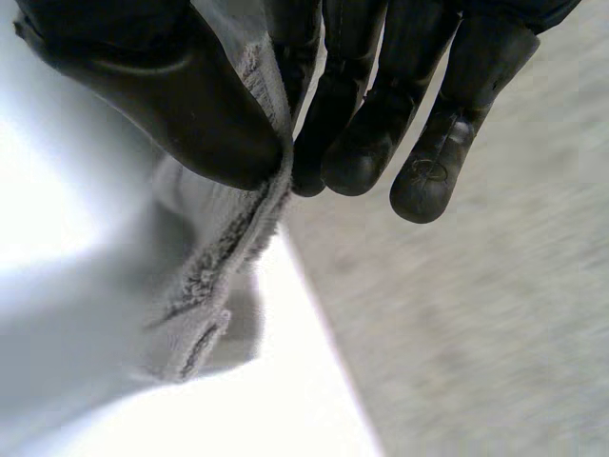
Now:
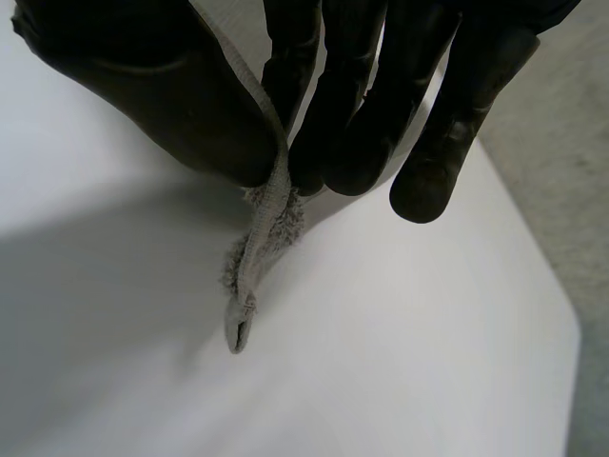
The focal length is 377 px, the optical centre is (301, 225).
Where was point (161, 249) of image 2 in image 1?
out of view
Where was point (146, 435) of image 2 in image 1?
out of view
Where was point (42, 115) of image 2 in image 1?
out of view
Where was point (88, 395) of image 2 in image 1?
out of view
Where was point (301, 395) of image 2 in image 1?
out of view
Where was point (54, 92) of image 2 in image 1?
out of view
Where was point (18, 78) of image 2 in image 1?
out of view
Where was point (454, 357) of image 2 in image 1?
out of view
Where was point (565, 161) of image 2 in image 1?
[408, 378]
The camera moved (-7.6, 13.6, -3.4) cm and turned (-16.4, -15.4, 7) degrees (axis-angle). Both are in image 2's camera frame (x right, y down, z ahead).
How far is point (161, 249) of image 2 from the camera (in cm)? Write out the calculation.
Match in image 1: out of view, so can't triangulate
Depth by eye ≈ 19.3 cm
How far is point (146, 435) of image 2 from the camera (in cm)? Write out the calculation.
Match in image 1: out of view, so can't triangulate
Depth by eye ≈ 16.0 cm
